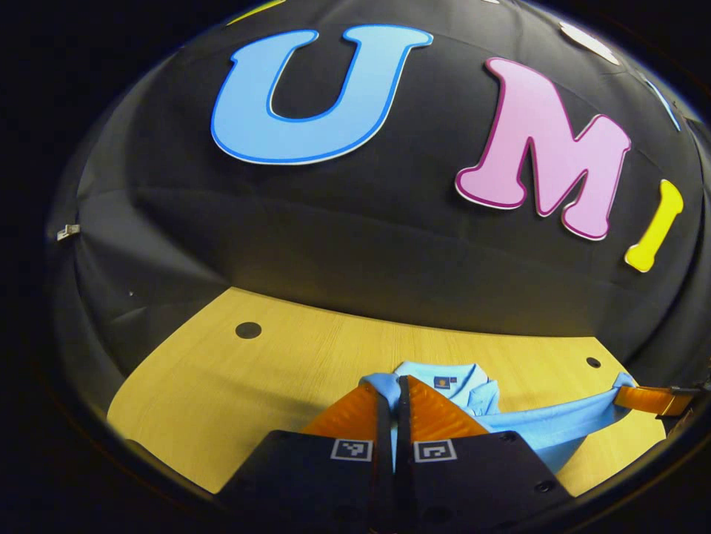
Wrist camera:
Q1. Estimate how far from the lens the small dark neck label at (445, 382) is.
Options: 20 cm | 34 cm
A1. 34 cm

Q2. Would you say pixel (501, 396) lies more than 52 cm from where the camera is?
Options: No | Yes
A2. No

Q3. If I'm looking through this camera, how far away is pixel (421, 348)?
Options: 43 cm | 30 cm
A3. 43 cm

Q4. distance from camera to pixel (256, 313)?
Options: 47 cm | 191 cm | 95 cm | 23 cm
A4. 47 cm

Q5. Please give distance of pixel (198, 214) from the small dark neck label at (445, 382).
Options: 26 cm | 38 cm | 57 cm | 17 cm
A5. 57 cm

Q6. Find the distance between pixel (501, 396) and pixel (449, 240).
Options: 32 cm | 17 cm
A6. 32 cm

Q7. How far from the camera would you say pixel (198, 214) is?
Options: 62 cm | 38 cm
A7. 38 cm

